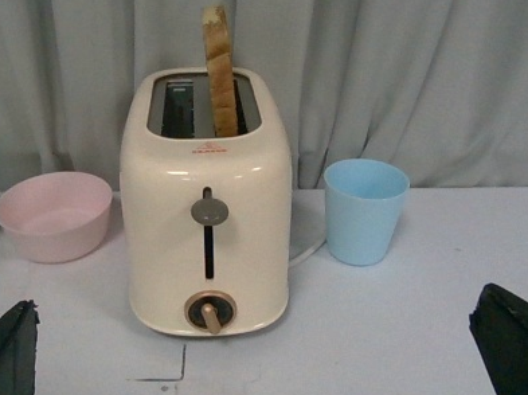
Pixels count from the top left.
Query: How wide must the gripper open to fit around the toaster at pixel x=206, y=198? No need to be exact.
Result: 12 cm
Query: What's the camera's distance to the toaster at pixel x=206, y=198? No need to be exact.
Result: 35 cm
